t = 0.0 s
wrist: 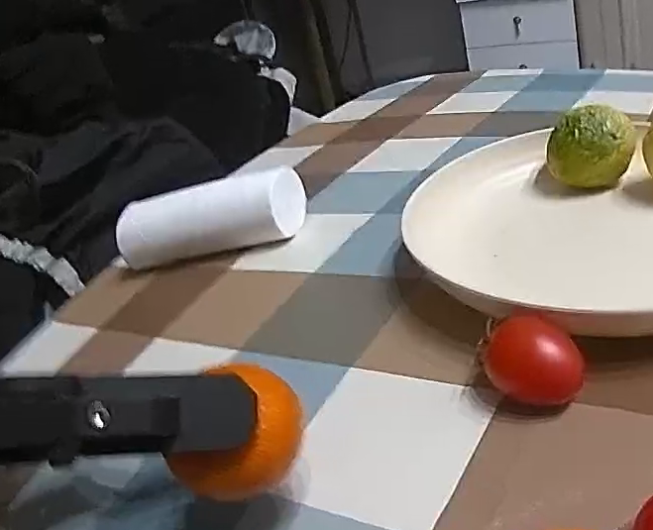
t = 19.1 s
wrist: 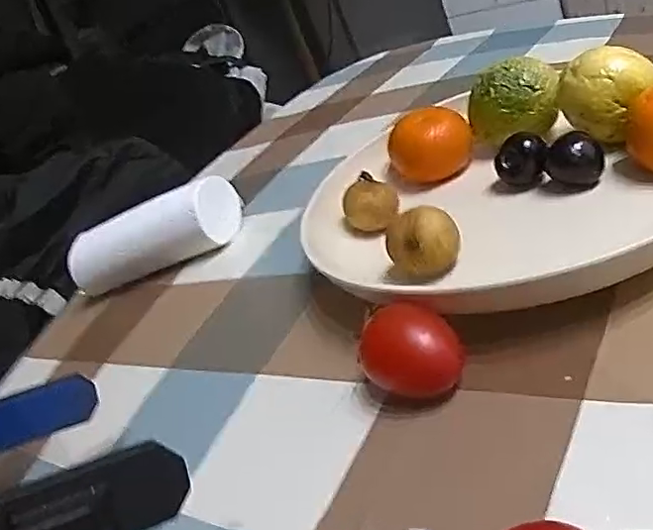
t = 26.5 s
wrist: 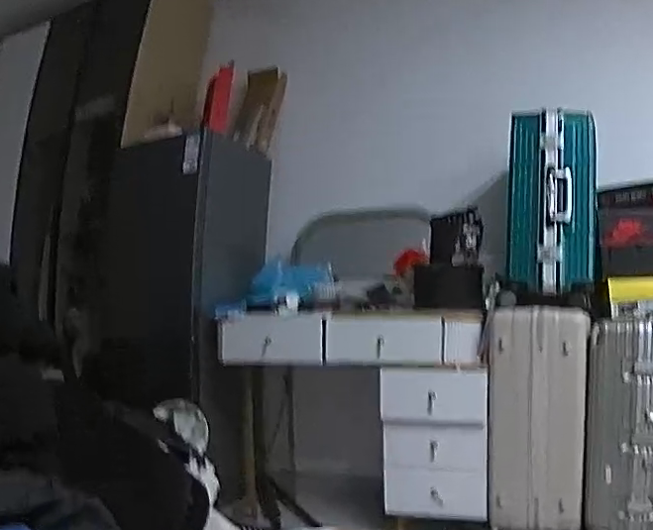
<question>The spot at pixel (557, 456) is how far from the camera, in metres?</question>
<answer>1.620 metres.</answer>
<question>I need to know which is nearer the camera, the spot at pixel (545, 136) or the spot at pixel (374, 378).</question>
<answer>The spot at pixel (545, 136).</answer>
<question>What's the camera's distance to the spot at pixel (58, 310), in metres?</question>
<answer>2.643 metres.</answer>
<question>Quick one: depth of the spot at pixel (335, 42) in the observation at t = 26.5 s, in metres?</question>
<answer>2.694 metres.</answer>
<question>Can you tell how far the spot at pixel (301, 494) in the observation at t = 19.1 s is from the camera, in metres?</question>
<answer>0.180 metres.</answer>
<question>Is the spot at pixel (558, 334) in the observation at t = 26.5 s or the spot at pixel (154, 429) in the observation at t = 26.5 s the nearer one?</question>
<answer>The spot at pixel (154, 429) in the observation at t = 26.5 s.</answer>
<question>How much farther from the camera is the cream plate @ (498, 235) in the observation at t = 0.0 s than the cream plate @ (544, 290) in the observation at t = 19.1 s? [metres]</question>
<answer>0.118 metres.</answer>
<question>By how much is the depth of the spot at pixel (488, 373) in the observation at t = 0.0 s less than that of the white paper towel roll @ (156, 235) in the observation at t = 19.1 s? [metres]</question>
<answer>0.176 metres.</answer>
